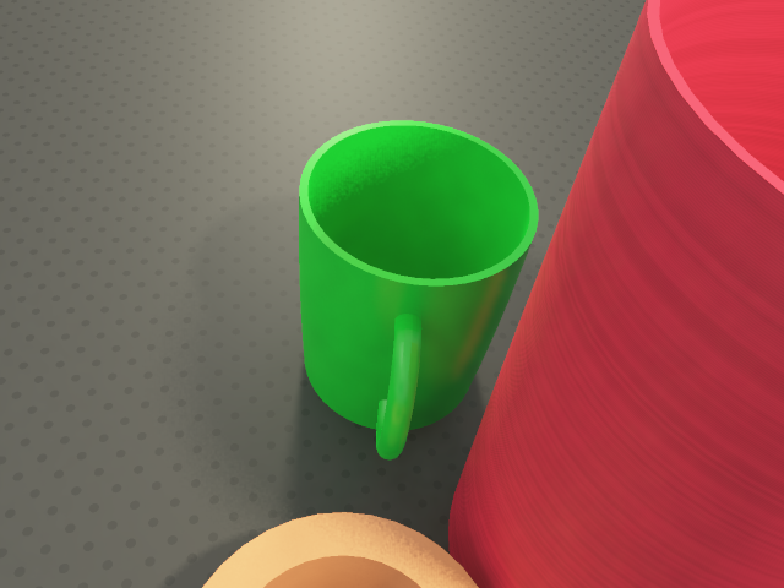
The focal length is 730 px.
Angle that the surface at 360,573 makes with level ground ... 90 degrees
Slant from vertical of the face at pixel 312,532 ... 90 degrees
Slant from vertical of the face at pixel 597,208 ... 0 degrees
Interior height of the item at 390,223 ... 4.2 inches
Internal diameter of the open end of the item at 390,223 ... 3.4 inches
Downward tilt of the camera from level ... 49 degrees
